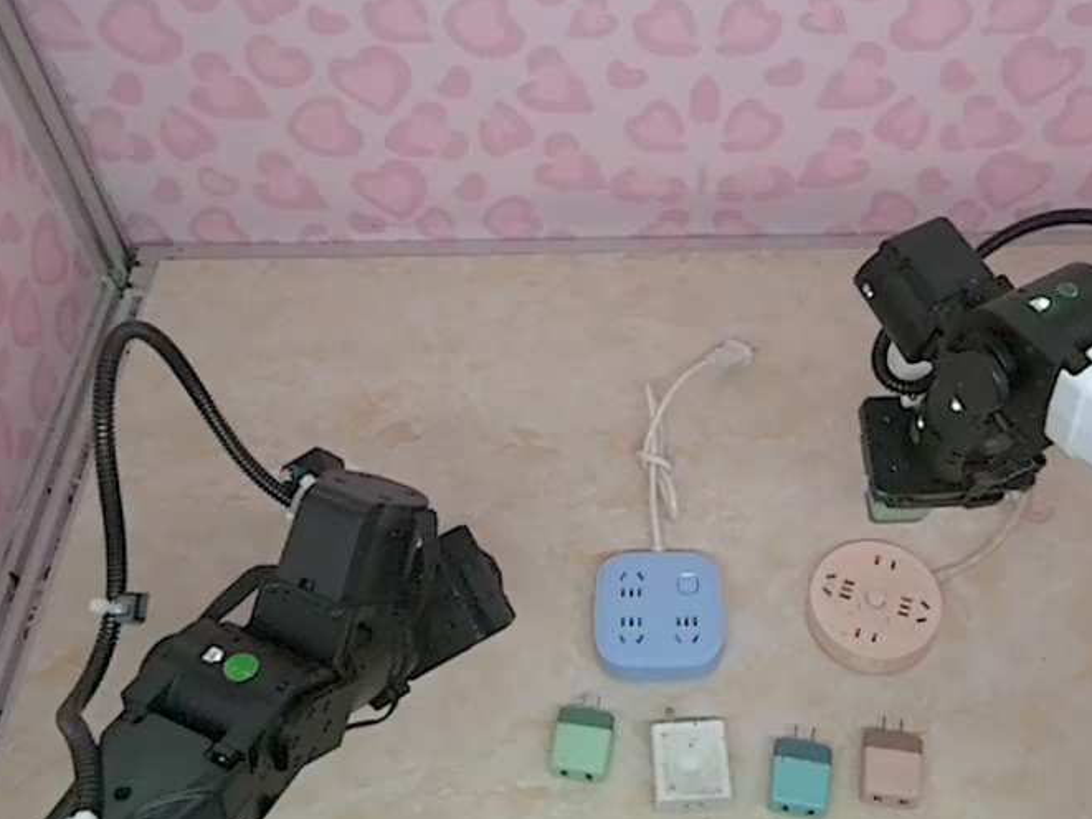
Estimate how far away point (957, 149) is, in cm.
118.7
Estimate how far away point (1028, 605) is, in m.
0.97
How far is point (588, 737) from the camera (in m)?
0.89
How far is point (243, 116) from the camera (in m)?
1.15
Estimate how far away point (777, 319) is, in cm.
117.5
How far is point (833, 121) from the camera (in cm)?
115.8
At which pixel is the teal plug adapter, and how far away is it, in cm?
(800, 780), 87.2 cm
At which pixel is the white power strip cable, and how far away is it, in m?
(731, 352), 1.115 m
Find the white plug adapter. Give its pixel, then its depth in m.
(694, 765), 0.871 m
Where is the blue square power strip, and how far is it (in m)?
(663, 616), 0.939 m
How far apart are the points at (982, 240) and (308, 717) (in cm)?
49.4
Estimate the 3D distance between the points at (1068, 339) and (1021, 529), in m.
0.45
